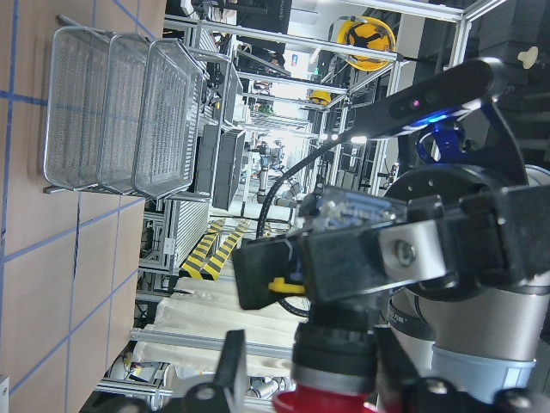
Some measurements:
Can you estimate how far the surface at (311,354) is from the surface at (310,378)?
roughly 0.3 in
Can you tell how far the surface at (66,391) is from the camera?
roughly 35.3 in
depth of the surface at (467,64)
roughly 8.3 in
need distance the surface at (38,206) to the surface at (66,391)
roughly 19.0 in
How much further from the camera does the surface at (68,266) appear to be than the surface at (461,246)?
roughly 26.6 in
